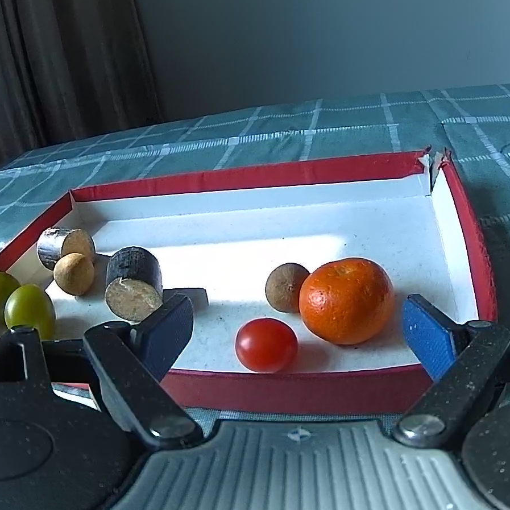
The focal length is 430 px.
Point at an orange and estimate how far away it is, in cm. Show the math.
Position in the image: (348, 297)
Edge pixels: (300, 313), (393, 291)
Size in pixels = √((393 - 300)² + (313 - 291)²) = 96 px
Physical size ≈ 4.4 cm
Depth = focal length × physical size / size in pixels = 430 × 4.4 / 96 = 19.7 cm
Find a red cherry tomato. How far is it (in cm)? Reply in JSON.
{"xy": [266, 343], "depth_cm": 17.9}
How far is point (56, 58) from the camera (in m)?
0.937
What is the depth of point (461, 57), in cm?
96.5
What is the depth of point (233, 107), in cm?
127.7
